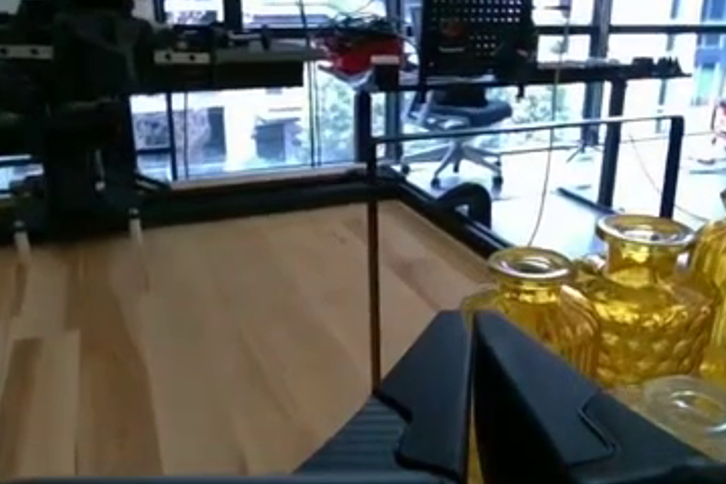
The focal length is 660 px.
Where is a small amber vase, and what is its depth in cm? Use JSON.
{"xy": [654, 302], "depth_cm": 28.5}
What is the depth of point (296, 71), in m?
1.184
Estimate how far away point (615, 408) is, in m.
0.070
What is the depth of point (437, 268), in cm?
63.2
